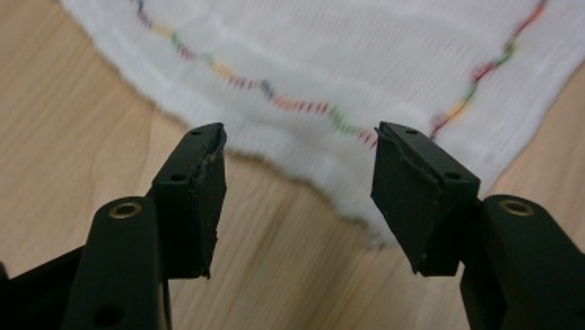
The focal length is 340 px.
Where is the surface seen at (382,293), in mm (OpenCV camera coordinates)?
(31, 45, 121)

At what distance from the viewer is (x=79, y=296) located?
51mm

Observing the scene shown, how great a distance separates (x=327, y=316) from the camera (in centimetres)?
11.9

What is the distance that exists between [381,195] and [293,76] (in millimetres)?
74

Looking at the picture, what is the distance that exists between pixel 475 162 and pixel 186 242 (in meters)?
0.113

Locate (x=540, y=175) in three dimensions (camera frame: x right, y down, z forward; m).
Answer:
(0.093, 0.004, 0.132)

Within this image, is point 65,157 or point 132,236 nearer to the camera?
point 132,236

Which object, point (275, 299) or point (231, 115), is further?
point (231, 115)

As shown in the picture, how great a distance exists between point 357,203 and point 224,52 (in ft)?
0.304

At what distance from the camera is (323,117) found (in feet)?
0.475

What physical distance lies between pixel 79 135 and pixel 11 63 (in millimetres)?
62

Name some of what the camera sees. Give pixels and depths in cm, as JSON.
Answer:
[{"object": "cloth", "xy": [323, 41], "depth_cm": 15.8}]

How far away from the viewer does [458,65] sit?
0.150 meters

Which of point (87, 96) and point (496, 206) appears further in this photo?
point (87, 96)

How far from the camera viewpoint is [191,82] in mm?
154

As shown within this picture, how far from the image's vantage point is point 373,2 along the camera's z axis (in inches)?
6.45

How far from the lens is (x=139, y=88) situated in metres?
0.155

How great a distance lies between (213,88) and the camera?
0.500 feet
